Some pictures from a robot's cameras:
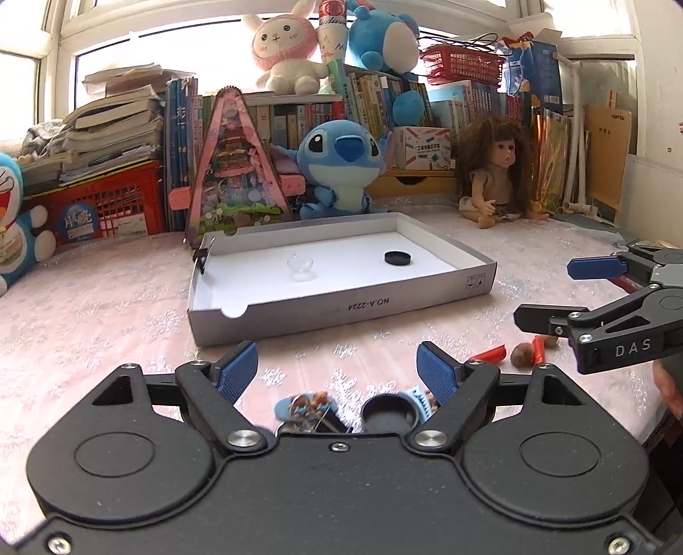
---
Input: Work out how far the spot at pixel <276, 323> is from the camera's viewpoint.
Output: About 24.5 cm.
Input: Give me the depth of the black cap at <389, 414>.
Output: About 17.2 cm.
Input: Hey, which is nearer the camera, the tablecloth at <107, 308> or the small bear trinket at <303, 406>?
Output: The small bear trinket.
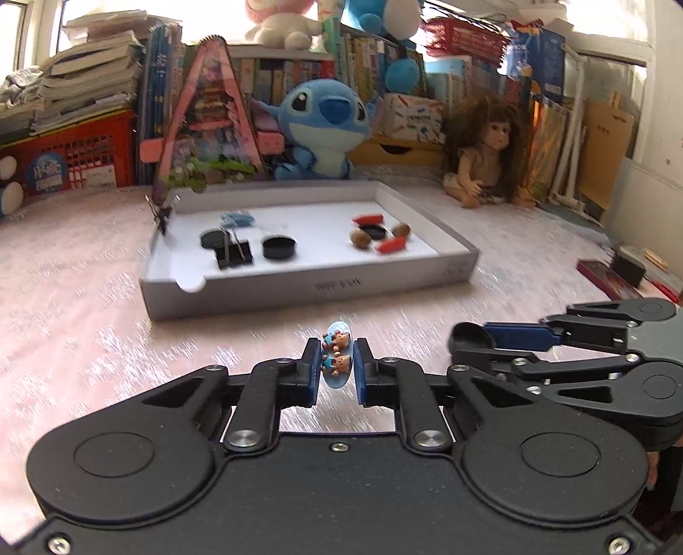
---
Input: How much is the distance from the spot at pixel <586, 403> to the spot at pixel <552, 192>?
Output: About 83.8 cm.
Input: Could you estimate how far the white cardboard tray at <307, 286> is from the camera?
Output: About 23.6 cm.
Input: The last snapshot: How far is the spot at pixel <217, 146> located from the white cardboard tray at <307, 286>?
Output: About 30.4 cm.
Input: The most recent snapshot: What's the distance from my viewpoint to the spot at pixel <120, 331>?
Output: About 18.7 cm.
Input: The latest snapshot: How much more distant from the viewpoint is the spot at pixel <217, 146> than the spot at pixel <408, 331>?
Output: About 18.4 cm.
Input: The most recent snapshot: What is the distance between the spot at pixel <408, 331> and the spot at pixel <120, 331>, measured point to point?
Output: About 21.4 cm.
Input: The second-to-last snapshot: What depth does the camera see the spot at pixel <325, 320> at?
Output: About 25.9 cm.
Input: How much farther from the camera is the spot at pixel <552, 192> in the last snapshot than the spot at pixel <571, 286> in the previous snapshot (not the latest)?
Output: 39.5 cm.
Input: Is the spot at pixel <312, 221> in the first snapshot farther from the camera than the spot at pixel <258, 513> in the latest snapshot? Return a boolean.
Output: True
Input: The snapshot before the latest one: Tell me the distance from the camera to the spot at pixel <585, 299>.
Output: About 29.5 cm.
